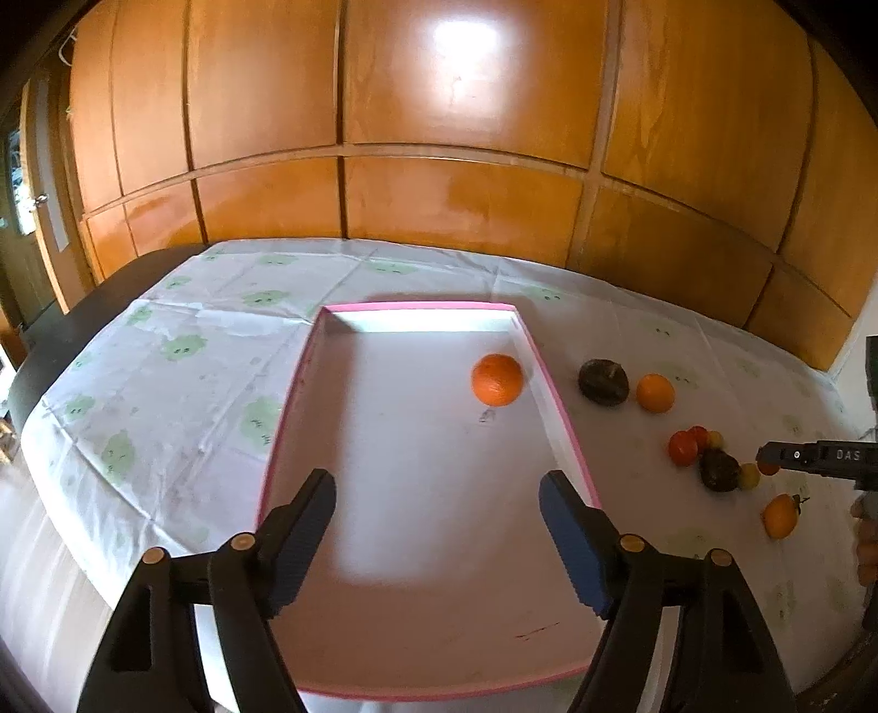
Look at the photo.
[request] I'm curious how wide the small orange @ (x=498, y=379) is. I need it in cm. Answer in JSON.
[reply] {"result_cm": 3.8}
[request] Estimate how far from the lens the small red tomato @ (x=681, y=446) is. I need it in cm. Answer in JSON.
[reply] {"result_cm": 22.0}
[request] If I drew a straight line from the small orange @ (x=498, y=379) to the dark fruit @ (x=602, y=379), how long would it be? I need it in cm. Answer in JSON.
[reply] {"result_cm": 10.1}
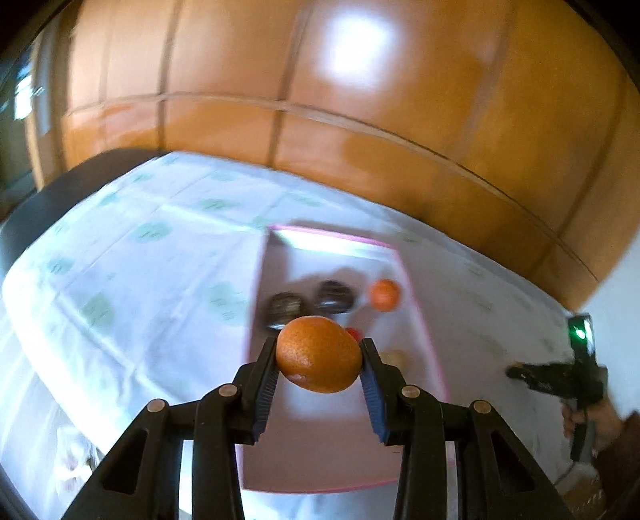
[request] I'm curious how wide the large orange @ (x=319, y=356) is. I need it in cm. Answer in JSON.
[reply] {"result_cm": 3.7}
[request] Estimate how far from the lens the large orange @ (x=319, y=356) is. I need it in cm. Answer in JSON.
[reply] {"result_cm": 9.4}
